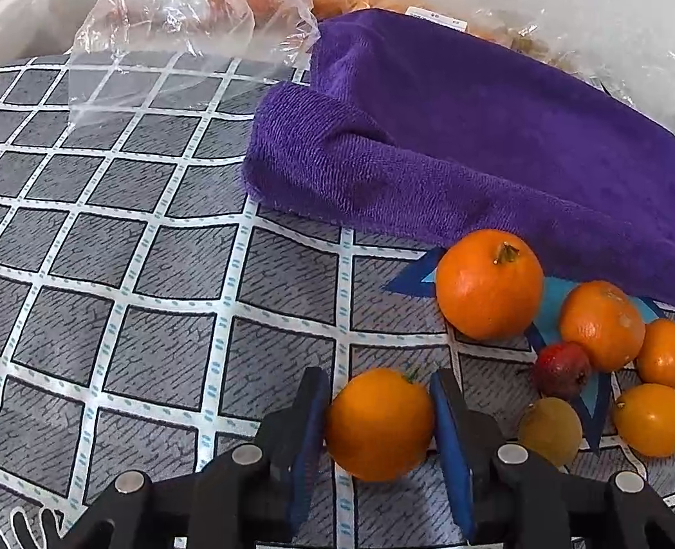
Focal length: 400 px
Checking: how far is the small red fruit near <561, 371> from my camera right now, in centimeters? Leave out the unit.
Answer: 12.4
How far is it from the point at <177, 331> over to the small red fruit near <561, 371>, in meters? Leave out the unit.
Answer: 0.137
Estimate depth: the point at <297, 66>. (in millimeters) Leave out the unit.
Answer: 227
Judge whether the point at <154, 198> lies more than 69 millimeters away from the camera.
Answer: yes
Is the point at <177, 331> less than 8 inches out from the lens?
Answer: yes
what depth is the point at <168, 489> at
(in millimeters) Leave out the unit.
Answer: 70
